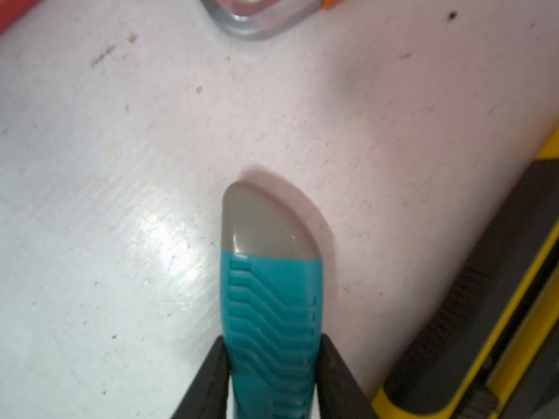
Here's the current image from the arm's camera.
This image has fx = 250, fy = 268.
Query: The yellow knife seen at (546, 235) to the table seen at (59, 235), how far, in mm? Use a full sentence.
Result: The direct distance between the yellow knife seen at (546, 235) and the table seen at (59, 235) works out to 159 millimetres.
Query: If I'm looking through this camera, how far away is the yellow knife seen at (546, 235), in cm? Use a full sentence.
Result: The depth of the yellow knife seen at (546, 235) is 7.9 centimetres.
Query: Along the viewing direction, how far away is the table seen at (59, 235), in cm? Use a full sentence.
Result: Along the camera's viewing axis, the table seen at (59, 235) is 8.8 centimetres out.
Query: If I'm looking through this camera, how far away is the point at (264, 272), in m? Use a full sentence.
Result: In camera coordinates, the point at (264, 272) has a depth of 0.078 metres.
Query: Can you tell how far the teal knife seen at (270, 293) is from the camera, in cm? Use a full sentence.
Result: Measured from the camera, the teal knife seen at (270, 293) is 7.8 centimetres away.
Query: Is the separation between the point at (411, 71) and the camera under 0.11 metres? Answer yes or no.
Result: yes
